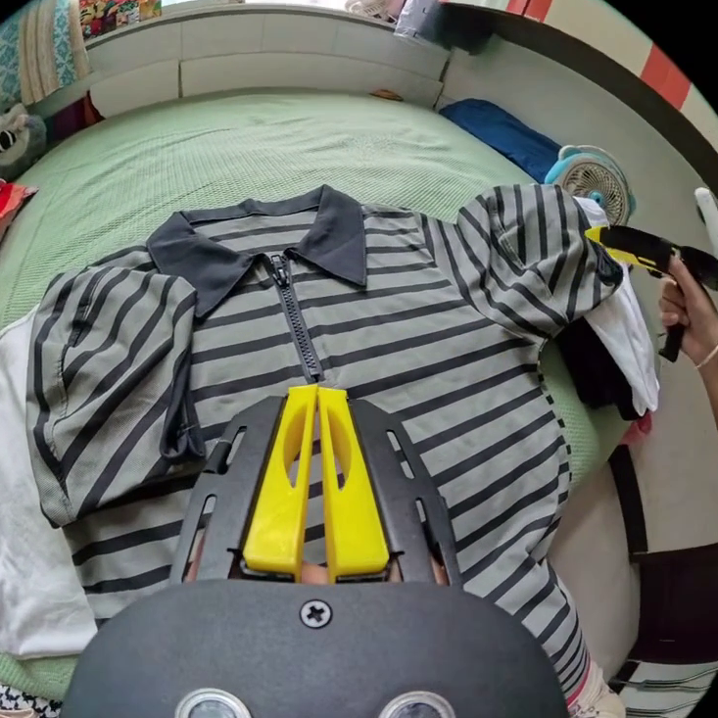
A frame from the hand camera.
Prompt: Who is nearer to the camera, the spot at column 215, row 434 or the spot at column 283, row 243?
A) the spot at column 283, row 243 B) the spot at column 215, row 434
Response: B

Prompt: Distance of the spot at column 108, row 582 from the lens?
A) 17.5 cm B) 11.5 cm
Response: B

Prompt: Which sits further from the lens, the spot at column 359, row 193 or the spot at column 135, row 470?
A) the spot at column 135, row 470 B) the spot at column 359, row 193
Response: B

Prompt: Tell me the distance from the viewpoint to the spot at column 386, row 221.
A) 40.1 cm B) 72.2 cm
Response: A

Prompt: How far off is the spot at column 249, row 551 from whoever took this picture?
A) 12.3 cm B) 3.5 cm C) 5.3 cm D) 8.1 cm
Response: C

